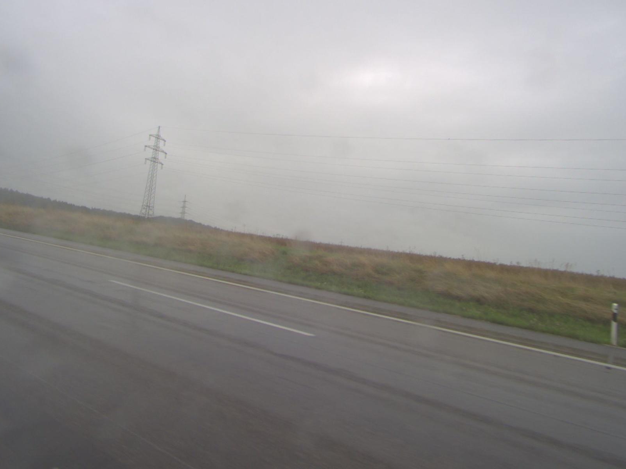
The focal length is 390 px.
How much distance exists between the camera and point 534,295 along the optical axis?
1495 cm

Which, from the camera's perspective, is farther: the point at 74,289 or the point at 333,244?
the point at 333,244

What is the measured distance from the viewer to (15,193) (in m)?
24.1

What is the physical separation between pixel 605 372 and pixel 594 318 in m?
7.74

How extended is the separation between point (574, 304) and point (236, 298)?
12.2 meters

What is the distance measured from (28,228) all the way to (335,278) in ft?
80.3

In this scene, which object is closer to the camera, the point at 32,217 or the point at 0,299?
the point at 0,299

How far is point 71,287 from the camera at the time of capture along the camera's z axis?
7983 mm

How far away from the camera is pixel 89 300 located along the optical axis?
22.6 ft

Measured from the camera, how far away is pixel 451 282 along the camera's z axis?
16.3 meters

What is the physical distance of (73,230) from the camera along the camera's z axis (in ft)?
99.4

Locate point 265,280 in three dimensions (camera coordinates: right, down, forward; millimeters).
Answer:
(-2018, 1883, 16331)

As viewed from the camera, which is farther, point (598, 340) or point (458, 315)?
point (458, 315)

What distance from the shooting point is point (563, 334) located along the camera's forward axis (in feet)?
37.2

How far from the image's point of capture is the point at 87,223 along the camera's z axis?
30.8 m

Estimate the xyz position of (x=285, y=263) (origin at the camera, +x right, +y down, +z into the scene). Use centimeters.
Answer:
(-149, 147, 2024)

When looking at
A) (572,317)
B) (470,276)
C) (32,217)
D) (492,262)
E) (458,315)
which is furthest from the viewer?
(32,217)

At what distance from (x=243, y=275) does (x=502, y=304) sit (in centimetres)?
1042

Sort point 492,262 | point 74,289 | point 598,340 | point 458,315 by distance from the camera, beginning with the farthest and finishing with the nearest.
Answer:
point 492,262 → point 458,315 → point 598,340 → point 74,289

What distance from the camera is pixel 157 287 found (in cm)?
957

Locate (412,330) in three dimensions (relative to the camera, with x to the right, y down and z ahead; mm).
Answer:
(2183, 2027, 8503)

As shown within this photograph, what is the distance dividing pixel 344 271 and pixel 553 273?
36.4 feet

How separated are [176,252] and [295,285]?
11.0m
